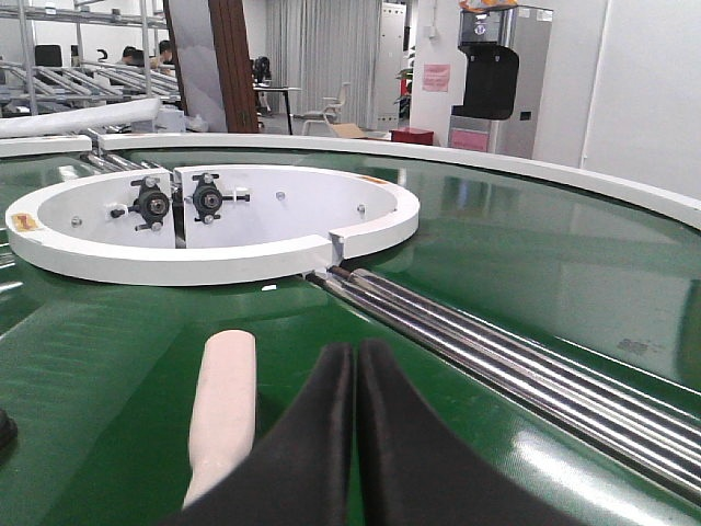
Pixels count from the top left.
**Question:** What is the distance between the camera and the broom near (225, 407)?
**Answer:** about 12.9 inches

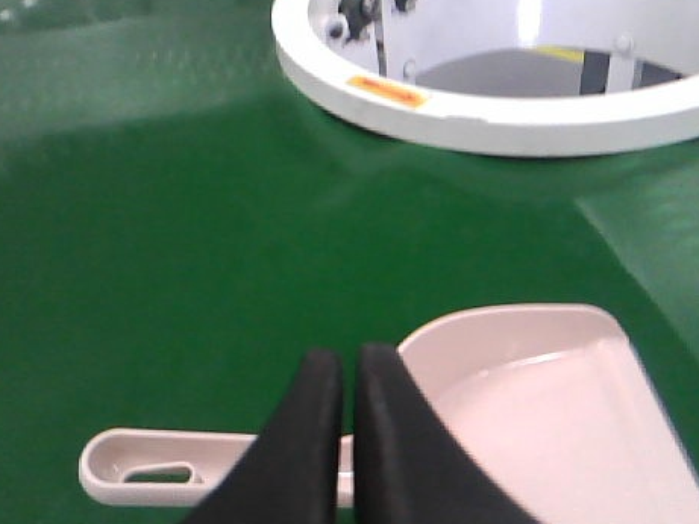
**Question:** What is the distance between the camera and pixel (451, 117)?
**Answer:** about 23.8 inches

